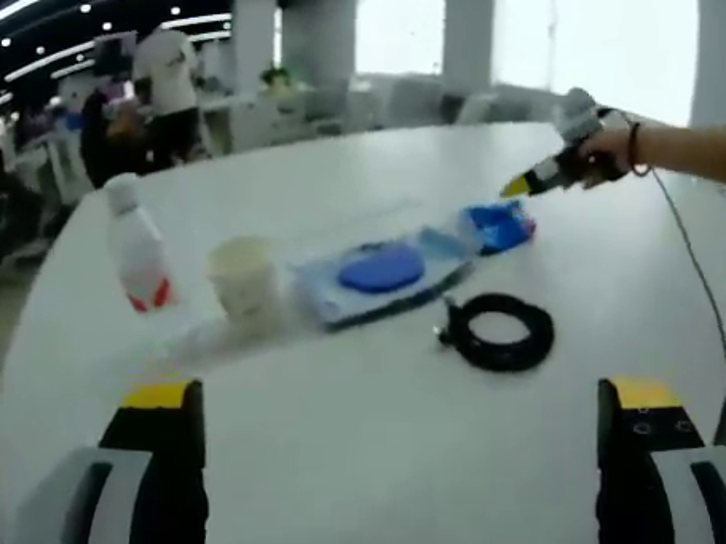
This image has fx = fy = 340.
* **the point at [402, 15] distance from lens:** 2903 millimetres
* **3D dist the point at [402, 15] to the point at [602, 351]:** 3895 millimetres
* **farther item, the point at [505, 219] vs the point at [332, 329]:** the point at [505, 219]
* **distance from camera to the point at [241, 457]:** 214 millimetres
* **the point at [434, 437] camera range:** 228 millimetres
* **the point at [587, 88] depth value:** 1730 millimetres
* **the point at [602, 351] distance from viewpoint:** 276 millimetres
